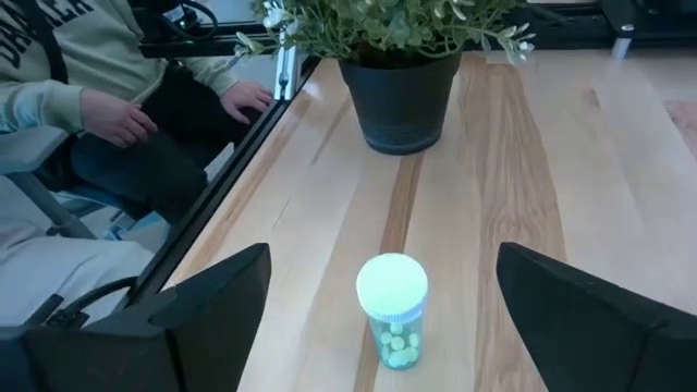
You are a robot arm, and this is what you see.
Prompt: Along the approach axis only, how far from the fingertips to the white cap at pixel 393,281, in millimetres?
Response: 16 millimetres.

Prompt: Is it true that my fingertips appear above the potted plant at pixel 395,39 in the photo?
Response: No.

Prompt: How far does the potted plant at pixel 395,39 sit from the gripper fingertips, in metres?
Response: Distance is 0.107 metres.

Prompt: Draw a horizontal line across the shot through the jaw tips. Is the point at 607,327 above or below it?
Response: In the shot, the point at 607,327 is below the jaw tips.

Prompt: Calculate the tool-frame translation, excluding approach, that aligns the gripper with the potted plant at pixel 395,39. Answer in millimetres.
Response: It's 9 millimetres to the right and 67 millimetres up.

